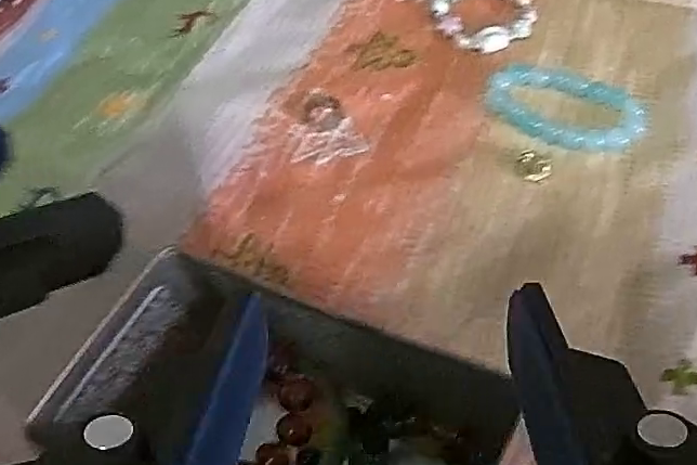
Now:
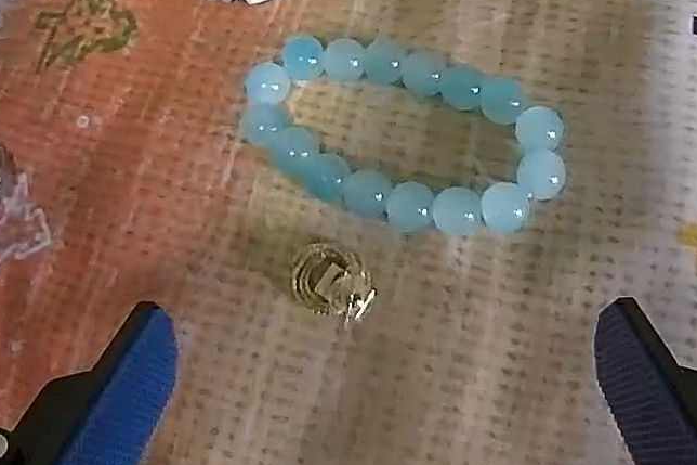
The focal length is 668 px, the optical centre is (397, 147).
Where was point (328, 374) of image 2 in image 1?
[531, 204]
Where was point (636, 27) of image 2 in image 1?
[683, 72]
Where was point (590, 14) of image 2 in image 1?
[659, 66]
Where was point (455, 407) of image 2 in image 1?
[594, 219]
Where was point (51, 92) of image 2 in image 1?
[363, 82]
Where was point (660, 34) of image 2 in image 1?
[694, 75]
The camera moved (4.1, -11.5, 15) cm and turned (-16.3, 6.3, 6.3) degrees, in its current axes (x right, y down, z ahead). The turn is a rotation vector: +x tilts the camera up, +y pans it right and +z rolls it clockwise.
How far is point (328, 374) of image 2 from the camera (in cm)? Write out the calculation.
In image 1: (531, 204)
Lens distortion: too large to triangulate
Estimated depth ≈ 14.5 cm
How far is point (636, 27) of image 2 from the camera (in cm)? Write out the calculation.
In image 1: (683, 72)
Lens distortion: too large to triangulate
Estimated depth ≈ 16.8 cm
